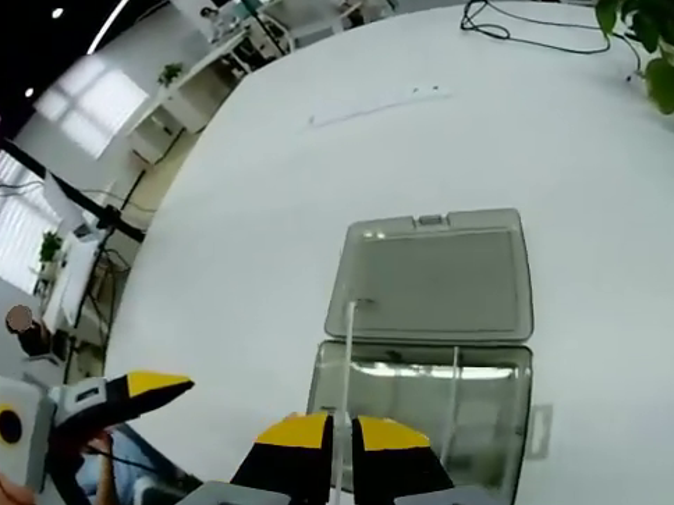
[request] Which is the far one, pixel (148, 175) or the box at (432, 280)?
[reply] Pixel (148, 175)
